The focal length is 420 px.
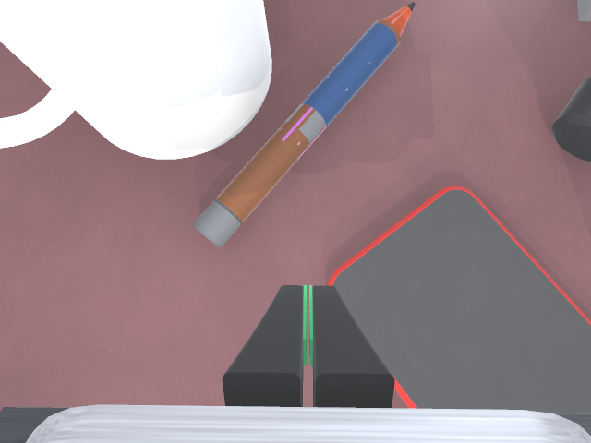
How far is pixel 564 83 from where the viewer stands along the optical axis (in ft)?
0.58

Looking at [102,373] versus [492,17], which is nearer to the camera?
[102,373]

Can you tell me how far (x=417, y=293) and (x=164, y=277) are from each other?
0.10 metres

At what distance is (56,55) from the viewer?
0.11m

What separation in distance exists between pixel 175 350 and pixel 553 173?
6.41 inches

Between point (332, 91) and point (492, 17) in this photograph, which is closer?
point (332, 91)

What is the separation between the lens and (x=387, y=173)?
170 mm

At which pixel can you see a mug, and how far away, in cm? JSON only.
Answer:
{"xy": [141, 70], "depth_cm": 11.7}

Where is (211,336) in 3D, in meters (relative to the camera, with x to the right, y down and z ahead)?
(-0.032, 0.043, 0.156)

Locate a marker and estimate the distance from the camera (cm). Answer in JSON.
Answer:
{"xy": [301, 129], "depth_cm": 16.1}

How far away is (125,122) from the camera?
14.3cm

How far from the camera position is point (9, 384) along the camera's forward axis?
0.507 ft

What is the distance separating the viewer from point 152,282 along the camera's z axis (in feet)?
0.53

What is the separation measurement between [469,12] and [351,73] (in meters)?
0.07

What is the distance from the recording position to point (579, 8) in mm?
184

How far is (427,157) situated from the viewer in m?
0.17

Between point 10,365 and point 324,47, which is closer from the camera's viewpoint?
point 10,365

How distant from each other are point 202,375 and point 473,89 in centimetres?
15.9

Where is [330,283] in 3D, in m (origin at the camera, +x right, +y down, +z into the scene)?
(0.013, 0.023, 0.152)

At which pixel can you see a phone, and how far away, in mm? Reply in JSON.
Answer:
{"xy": [467, 314], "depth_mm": 147}
